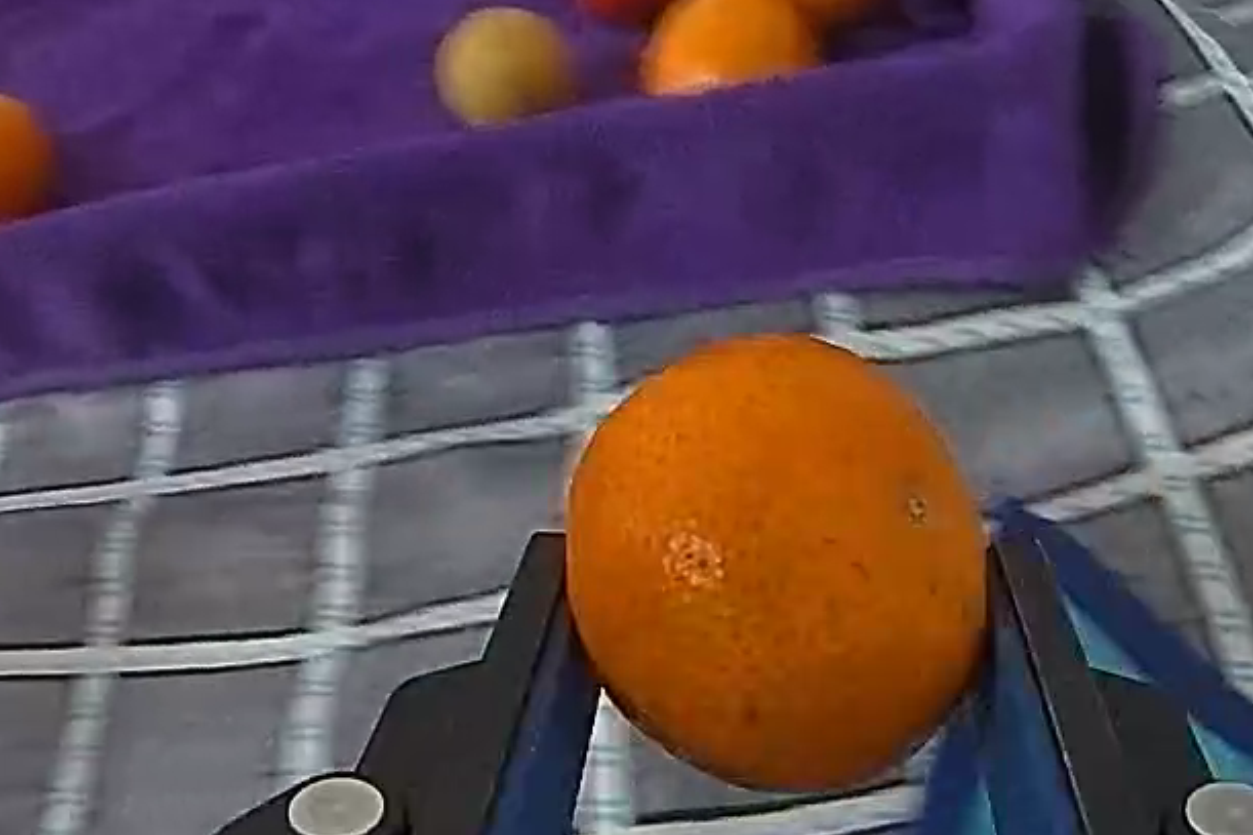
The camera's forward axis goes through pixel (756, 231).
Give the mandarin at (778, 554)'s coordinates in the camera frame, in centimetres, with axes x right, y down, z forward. (-0.1, 2.3, 9.4)
